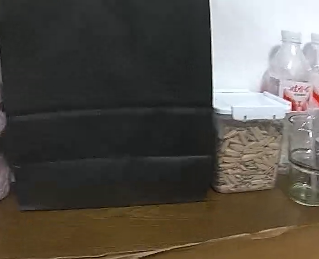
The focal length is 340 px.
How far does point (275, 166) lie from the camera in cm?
47.2

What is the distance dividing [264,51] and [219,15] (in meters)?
0.095

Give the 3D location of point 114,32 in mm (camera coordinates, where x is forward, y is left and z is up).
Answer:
(392, 50, 116)

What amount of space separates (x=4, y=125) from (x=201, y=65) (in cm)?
26.7

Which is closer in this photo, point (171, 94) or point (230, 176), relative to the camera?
point (171, 94)

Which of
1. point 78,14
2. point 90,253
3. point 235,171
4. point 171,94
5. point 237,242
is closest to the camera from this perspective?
point 237,242

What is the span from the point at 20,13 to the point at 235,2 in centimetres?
32.2

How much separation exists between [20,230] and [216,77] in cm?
36.9

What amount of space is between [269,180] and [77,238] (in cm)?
28.5

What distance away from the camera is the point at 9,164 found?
1.529 feet

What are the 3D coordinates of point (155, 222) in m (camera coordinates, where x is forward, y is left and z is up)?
(0.406, 0.004, -0.114)

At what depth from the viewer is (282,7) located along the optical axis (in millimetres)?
519

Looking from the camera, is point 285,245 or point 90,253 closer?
point 285,245

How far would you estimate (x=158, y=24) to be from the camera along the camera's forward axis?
39.2cm

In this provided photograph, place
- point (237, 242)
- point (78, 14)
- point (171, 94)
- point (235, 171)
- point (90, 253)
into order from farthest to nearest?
point (235, 171) → point (171, 94) → point (78, 14) → point (90, 253) → point (237, 242)

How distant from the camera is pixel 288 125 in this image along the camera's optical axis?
18.44 inches

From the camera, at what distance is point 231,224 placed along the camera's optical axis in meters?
0.404

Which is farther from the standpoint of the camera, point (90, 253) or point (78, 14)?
point (78, 14)

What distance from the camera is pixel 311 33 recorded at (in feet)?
1.758

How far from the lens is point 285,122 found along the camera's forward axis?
0.466m

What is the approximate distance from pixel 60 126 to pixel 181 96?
0.501 feet

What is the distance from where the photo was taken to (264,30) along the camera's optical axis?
1.727ft

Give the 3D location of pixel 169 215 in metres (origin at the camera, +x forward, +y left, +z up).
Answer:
(0.425, -0.015, -0.108)
